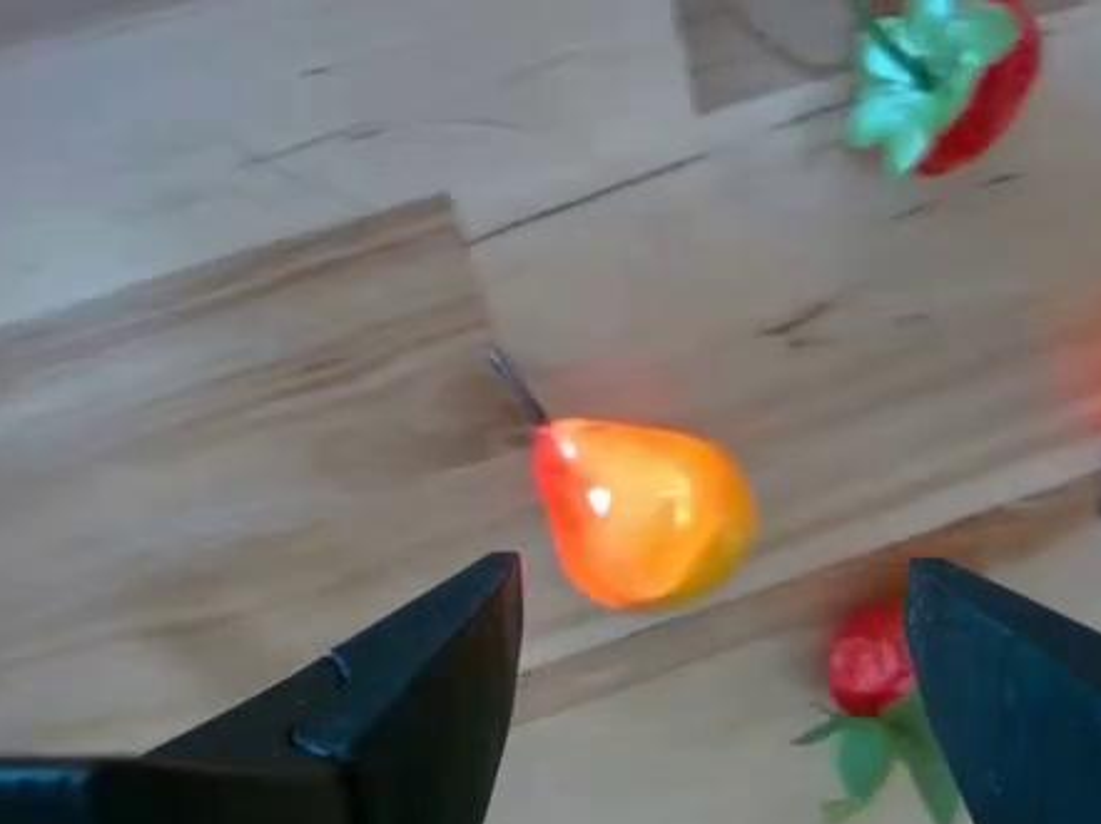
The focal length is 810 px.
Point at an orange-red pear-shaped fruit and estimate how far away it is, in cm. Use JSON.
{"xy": [643, 486], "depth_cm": 11.8}
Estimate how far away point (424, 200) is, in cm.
11.9
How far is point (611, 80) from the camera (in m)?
0.118
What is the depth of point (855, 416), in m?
0.147
